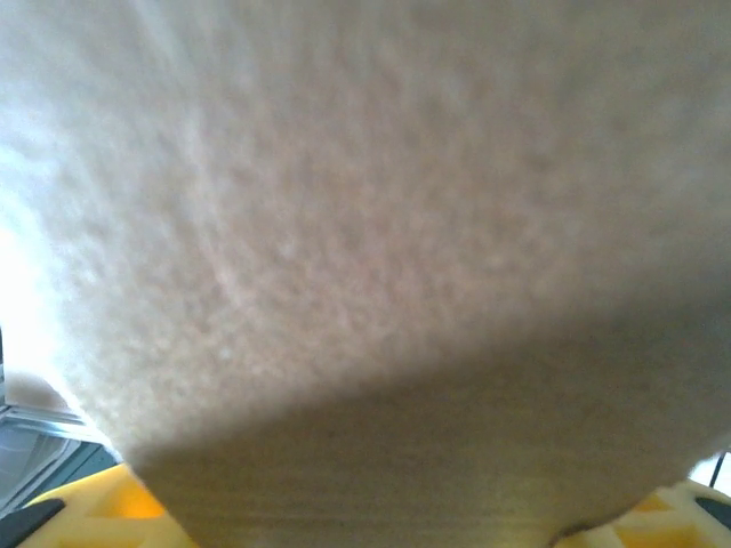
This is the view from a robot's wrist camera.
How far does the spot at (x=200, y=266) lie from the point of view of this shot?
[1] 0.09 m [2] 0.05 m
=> [2] 0.05 m
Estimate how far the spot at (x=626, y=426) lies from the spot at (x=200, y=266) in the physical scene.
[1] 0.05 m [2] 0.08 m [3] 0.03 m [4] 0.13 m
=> [1] 0.05 m
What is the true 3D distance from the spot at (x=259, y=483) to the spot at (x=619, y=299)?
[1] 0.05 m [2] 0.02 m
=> [1] 0.05 m
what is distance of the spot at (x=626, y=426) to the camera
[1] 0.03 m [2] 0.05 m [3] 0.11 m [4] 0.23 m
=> [2] 0.05 m
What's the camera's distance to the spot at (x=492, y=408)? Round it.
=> 0.05 m
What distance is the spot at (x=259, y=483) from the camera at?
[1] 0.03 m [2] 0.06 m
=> [2] 0.06 m
